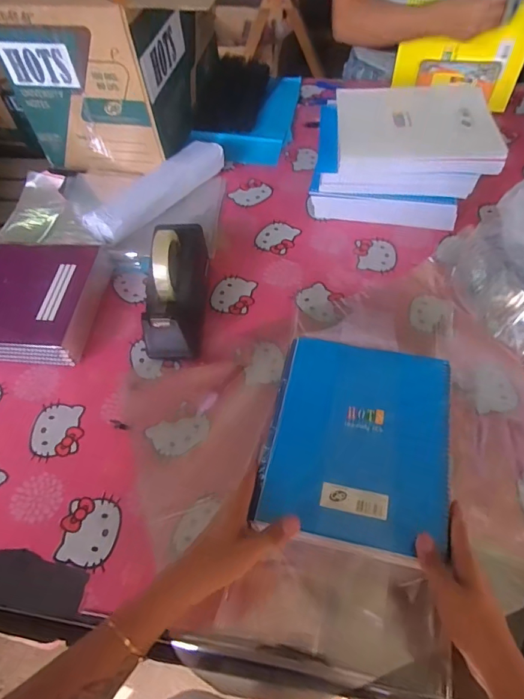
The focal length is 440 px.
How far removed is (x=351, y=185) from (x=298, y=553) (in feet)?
1.939

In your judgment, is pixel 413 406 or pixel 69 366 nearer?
pixel 413 406

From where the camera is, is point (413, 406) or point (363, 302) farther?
point (363, 302)

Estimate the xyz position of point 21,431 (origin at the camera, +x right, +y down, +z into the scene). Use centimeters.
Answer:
(-34.1, 11.6, 61.8)

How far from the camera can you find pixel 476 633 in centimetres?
37.3

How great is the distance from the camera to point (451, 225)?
30.88 inches

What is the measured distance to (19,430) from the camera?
621 millimetres

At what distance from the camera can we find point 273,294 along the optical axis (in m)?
0.734

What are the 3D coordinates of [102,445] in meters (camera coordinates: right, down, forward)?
(-0.217, 0.131, 0.593)

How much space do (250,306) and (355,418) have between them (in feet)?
0.923

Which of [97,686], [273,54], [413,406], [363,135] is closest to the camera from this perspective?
[97,686]

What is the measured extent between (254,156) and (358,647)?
912 mm

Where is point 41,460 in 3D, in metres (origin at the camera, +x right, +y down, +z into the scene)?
(-0.297, 0.150, 0.588)

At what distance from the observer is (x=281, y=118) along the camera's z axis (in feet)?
3.436

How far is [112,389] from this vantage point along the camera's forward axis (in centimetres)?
64.2

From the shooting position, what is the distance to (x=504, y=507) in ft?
1.707

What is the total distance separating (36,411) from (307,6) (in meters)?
2.092

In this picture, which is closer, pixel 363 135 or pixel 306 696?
pixel 363 135

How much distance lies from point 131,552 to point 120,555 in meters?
0.014

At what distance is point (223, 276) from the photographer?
2.482 feet

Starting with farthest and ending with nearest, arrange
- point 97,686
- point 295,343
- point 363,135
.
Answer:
1. point 363,135
2. point 295,343
3. point 97,686

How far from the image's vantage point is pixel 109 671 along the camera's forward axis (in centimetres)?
35.4

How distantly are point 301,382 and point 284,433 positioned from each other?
75 mm
